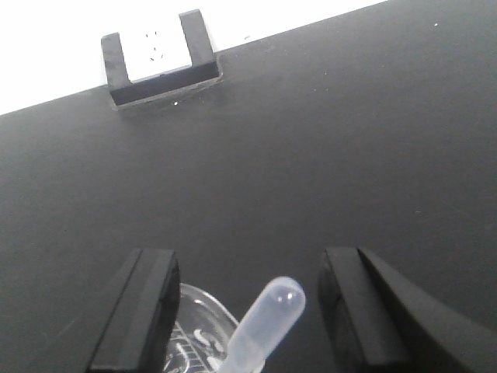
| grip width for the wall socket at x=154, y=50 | 8.6 cm. |
